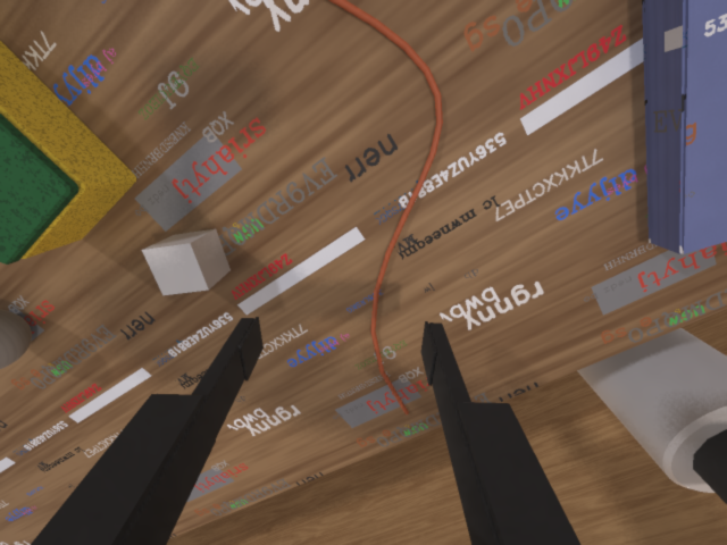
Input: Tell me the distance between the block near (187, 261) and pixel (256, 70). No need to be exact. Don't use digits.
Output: Ten centimetres.
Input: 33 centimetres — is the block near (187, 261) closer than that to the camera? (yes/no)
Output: Yes.
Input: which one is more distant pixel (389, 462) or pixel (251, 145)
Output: Pixel (389, 462).
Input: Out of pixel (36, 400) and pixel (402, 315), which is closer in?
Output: Pixel (402, 315).
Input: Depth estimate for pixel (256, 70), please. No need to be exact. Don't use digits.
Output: Fourteen centimetres.
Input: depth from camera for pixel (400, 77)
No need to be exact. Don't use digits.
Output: Fourteen centimetres.
